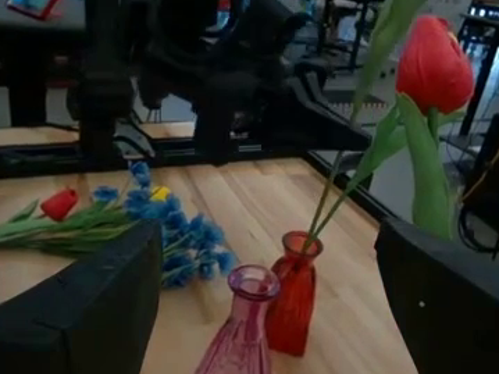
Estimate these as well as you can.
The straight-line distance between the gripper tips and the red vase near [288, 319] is 13 inches.
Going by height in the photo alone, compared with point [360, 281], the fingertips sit higher.
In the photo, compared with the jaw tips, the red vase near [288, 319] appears lower.
